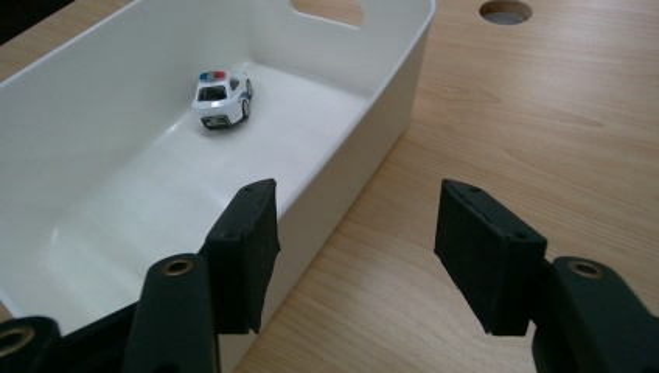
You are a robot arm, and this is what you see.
Query: If a printed copy of the photo were rotated by 180 degrees twice, where would the white plastic bin seen at (x=122, y=179) be, left or right?
Options: left | right
Result: left
Query: Suppose the arm on whichever side of the frame is closer handles the white plastic bin seen at (x=122, y=179). Is that the right-side arm?
Options: no | yes
Result: no
